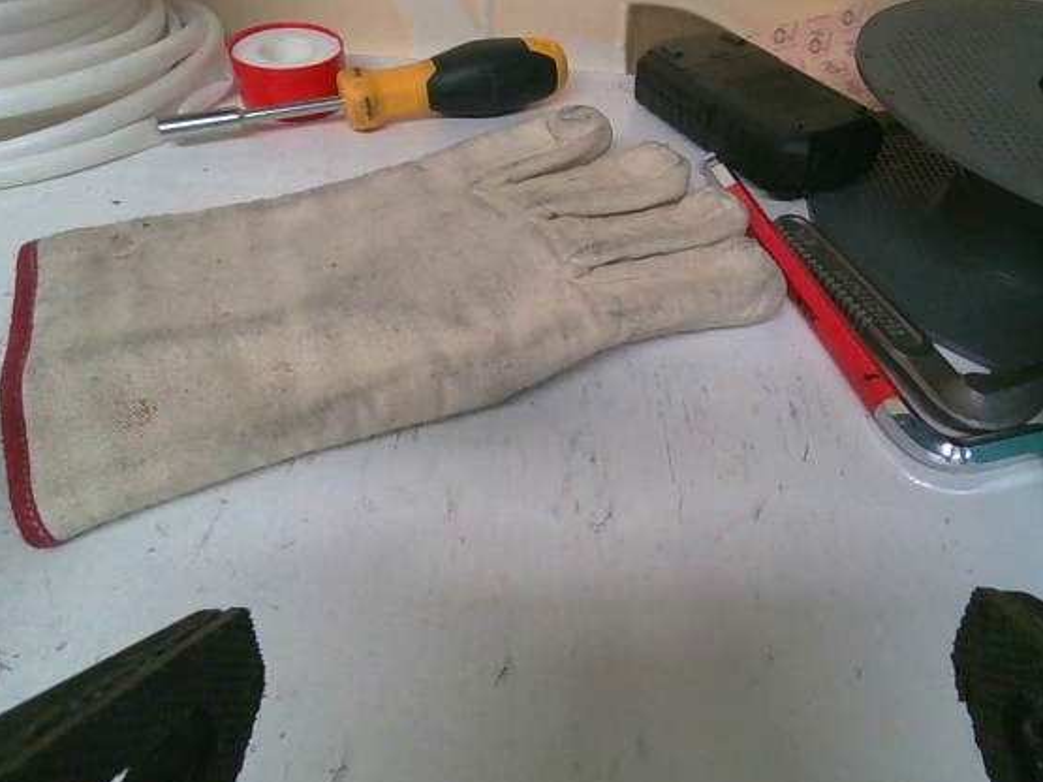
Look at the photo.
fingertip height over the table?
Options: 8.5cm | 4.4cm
8.5cm
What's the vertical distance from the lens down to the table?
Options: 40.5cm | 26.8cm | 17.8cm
17.8cm
